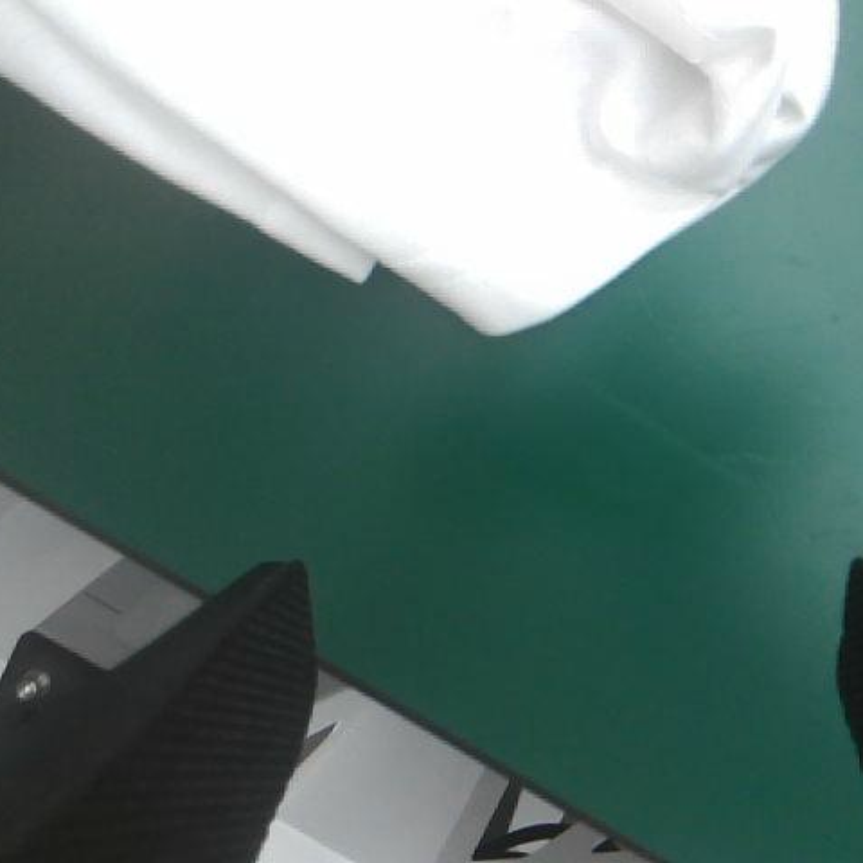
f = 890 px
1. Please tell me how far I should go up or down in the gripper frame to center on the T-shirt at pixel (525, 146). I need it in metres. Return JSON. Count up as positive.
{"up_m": 0.056}
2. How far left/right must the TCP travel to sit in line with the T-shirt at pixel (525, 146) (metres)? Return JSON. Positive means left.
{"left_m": 0.008}
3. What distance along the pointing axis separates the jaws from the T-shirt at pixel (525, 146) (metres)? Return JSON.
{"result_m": 0.076}
